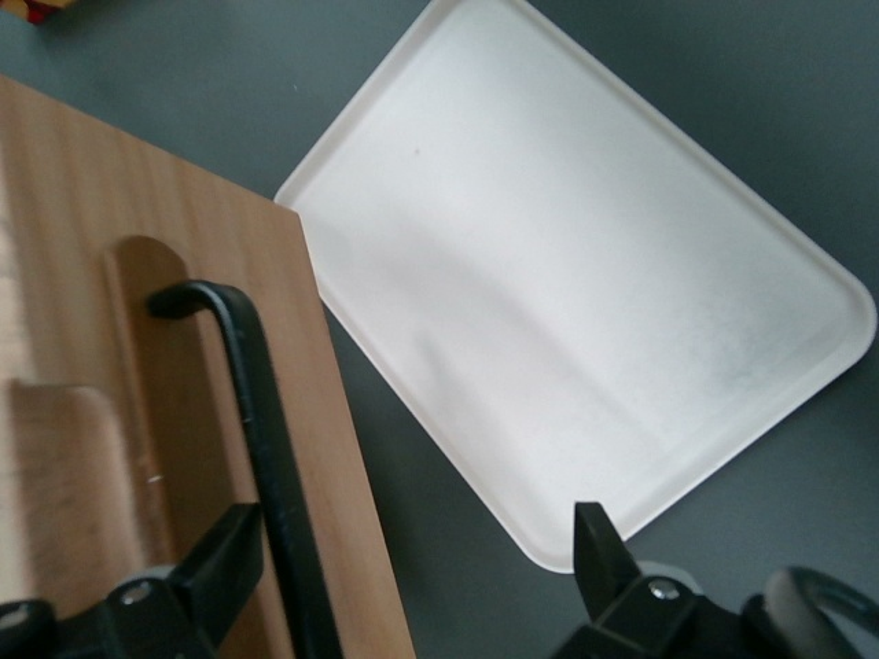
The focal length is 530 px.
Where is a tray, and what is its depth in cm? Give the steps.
Location: (591, 312)
Endpoints: (395, 48), (726, 460)
Apparent span = sqrt((726 - 395)^2 + (460 - 48)^2) = 528 px
True span ≈ 39.7 cm
Depth = focal length * true span / apparent span = 530 * 39.7 / 528 = 39.9 cm
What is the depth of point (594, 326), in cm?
37.6
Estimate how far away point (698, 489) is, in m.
0.350
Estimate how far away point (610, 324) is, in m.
0.372
